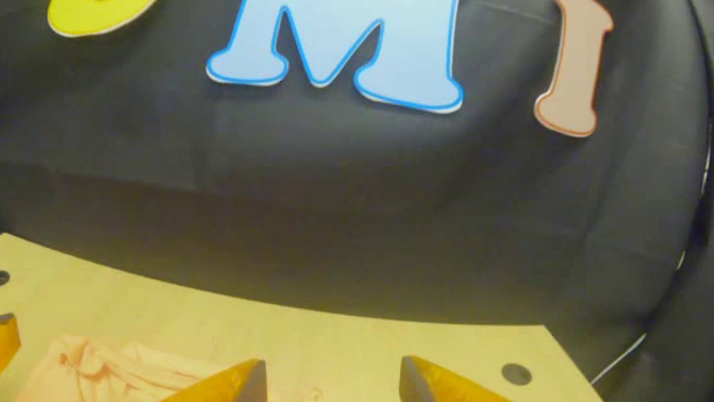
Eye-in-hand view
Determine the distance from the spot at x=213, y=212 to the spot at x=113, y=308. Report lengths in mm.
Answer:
About 223 mm
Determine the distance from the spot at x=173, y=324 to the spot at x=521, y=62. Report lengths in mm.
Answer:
About 645 mm
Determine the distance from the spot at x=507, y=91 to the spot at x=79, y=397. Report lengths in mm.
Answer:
About 687 mm
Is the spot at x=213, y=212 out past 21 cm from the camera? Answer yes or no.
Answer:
Yes
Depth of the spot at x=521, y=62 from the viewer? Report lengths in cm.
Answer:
About 41.8 cm
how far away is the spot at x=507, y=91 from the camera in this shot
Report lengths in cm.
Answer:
About 43.0 cm
